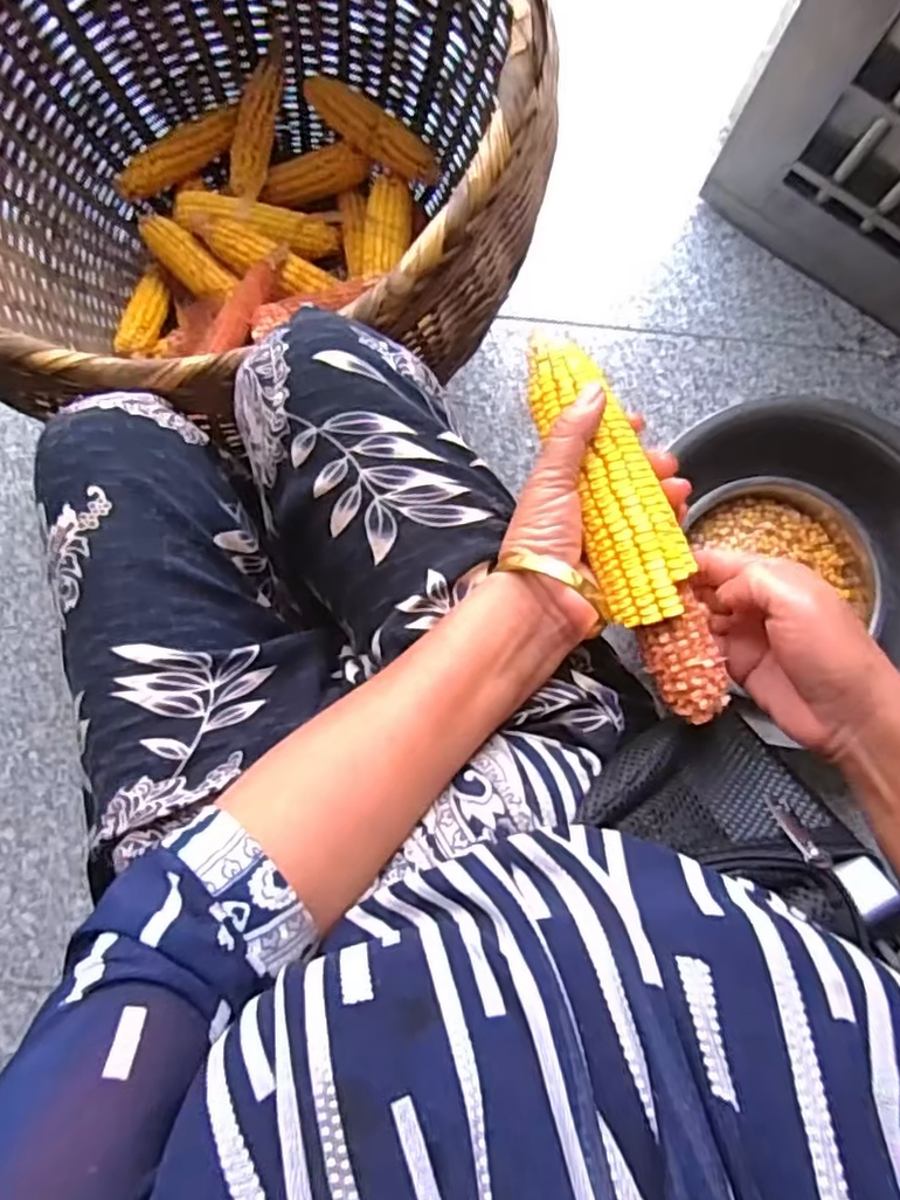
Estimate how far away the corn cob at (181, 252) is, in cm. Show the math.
Endpoints: (143, 216), (227, 298)
True size ~ 12.1 cm
Apparent size = sqrt((227 - 143)**2 + (298 - 216)**2) = 117 px
Focal length ~ 710 px
Distance = focal length * true size / apparent size = 710 * 12.1 / 117 = 73.4 cm
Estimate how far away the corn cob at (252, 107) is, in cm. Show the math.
Endpoints: (274, 34), (244, 201)
True size ~ 17.4 cm
Apparent size = sqrt((274 - 244)**2 + (201 - 34)**2) = 170 px
Distance = focal length * true size / apparent size = 710 * 17.4 / 170 = 72.7 cm
